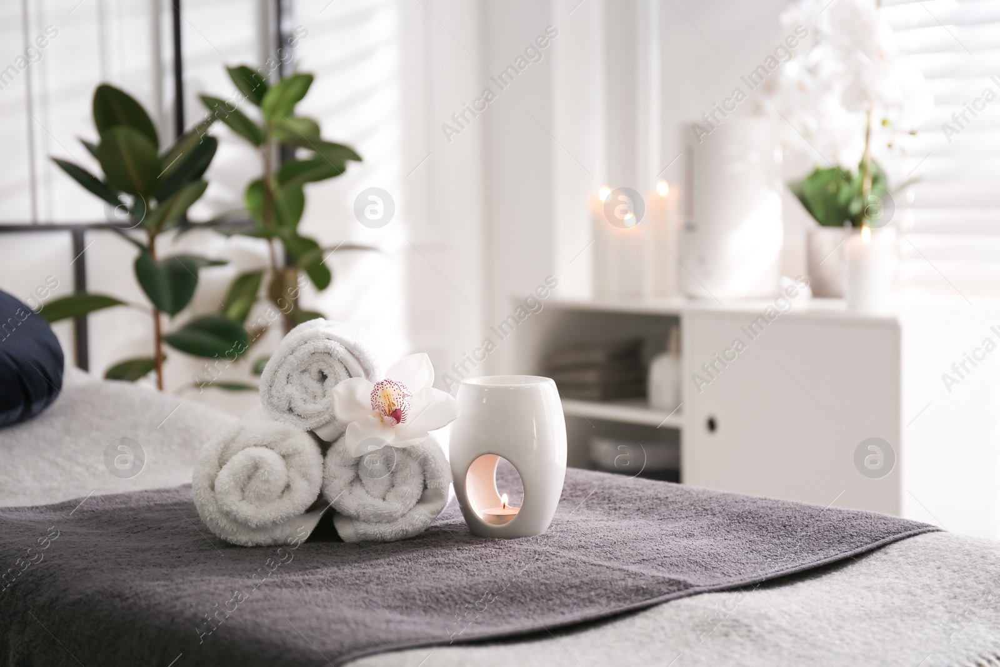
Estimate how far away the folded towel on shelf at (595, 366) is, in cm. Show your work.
Endpoints: (546, 373), (643, 364)
True size: about 23.5 cm
Size in the image = sqrt((643 - 546)^2 + (373 - 364)^2) = 97 px
Focal length: about 920 px
Depth = focal length * true size / size in the image = 920 * 23.5 / 97 = 222.9 cm
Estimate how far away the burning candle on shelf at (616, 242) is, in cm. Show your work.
Endpoints: (617, 188), (622, 298)
True size: about 25.7 cm
Size in the image = sqrt((622 - 617)^2 + (298 - 188)^2) = 110 px
Depth = focal length * true size / size in the image = 920 * 25.7 / 110 = 214.9 cm
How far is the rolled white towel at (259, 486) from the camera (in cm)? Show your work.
Endpoints: (256, 409), (256, 545)
True size: about 11.9 cm
Size in the image = 545 - 409 = 136 px
Depth = focal length * true size / size in the image = 920 * 11.9 / 136 = 80.5 cm
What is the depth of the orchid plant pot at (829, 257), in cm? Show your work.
Endpoints: (829, 227), (826, 297)
True size: about 15.4 cm
Size in the image = sqrt((829 - 826)^2 + (297 - 227)^2) = 70 px
Depth = focal length * true size / size in the image = 920 * 15.4 / 70 = 202.4 cm
